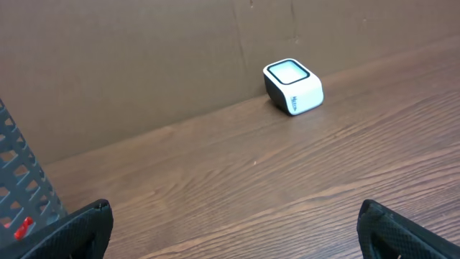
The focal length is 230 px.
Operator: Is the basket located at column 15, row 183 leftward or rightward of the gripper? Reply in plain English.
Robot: From the hand's current position, the basket located at column 15, row 183 is to the left.
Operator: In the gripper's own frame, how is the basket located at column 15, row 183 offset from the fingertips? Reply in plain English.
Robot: Using the gripper's own axes, the move from the fingertips to the basket located at column 15, row 183 is 219 mm to the left, 80 mm down and 117 mm forward.
